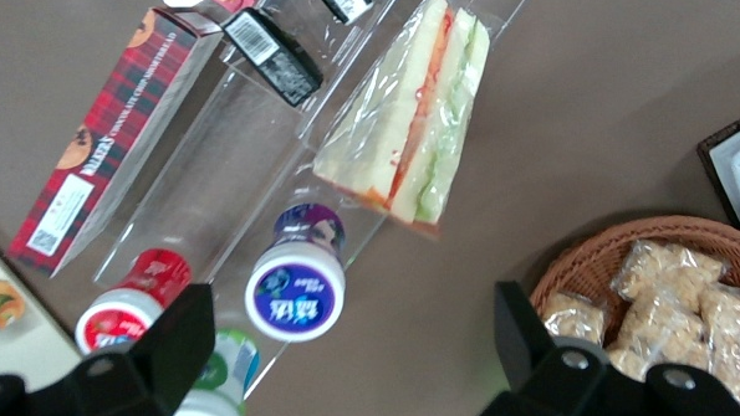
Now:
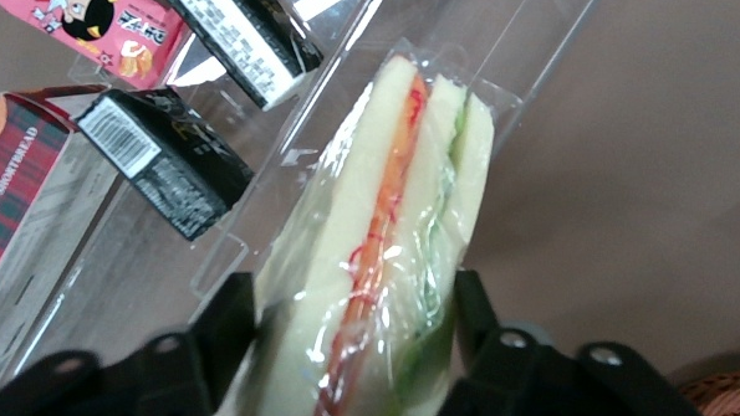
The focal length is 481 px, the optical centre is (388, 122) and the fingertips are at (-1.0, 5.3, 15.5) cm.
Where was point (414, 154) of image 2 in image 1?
[447, 48]
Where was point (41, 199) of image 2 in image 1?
[174, 83]
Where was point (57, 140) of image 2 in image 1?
[189, 42]
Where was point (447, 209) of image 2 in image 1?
[463, 78]
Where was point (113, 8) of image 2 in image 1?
out of view
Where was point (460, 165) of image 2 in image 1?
[470, 58]
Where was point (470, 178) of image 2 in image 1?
[476, 66]
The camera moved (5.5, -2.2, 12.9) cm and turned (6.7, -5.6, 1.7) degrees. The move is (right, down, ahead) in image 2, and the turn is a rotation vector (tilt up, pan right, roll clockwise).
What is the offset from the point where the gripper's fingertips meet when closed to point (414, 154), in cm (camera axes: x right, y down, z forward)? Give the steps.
Match in image 1: (447, 48)
Lens distortion: small
Corrected for the turn = (447, 48) rotated by (-6.7, 5.6, -1.7) degrees = (493, 102)
Shift in x = 493 - 414 = 79 px
Pixels from centre = 493 - 388 = 105 px
Depth = (focal length * move right - pixels from centre * move ahead) / shift = (481 * 5.5 - 105 * 12.9) / 79 = (2645.5 - 1354.5) / 79 = 1291 / 79 = 16.3 cm
Right of the camera = (x - centre x) * depth / focal length = (414 - 388) * 16.3 / 481 = 0.9 cm
Down from the camera = (y - centre y) * depth / focal length = (154 - 122) * 16.3 / 481 = 1.1 cm
Offset = (right, down, depth) - fingertips = (0.9, 1.1, 16.3) - (-1.0, 5.3, 15.5) = (1.9, -4.2, 0.8) cm
Would the fingertips close on that exact spot? no
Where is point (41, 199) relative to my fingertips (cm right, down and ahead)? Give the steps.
Match in image 1: (174, 83)
Lens distortion: small
Corrected for the turn = (174, 83) rotated by (-6.7, 5.6, -1.7) degrees = (228, 145)
Shift in x = 228 - 41 = 187 px
Pixels from centre = 228 - 388 = -160 px
Depth = (focal length * move right - pixels from centre * move ahead) / shift = (481 * 5.5 - (-160) * 12.9) / 187 = (2645.5 - (-2064)) / 187 = 4709.5 / 187 = 25.2 cm
Right of the camera ≈ -18.4 cm
Down from the camera ≈ 4.1 cm
Offset = (right, down, depth) - fingertips = (-18.4, 4.1, 25.2) - (-1.0, 5.3, 15.5) = (-17.4, -1.2, 9.7) cm
Would the fingertips close on that exact spot? no
